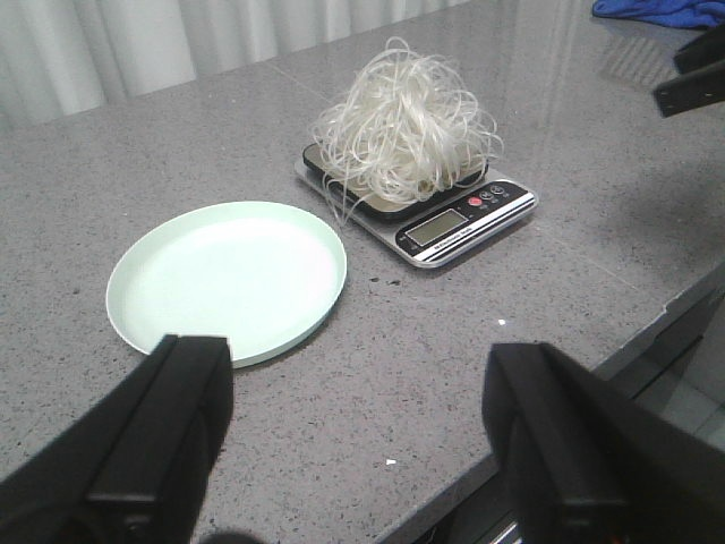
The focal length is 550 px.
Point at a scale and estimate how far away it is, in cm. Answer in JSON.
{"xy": [432, 231], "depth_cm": 46.2}
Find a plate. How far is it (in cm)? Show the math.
Pixel: (250, 272)
Edge pixels: (117, 264), (337, 297)
Apparent size = sqrt((337 - 117)^2 + (297 - 264)^2) = 222 px
Real size: about 18.0 cm
Depth = focal length * real size / apparent size = 550 * 18.0 / 222 = 44.6 cm
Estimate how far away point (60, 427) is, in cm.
35.6
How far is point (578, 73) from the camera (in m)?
0.752
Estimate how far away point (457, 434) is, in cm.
34.3
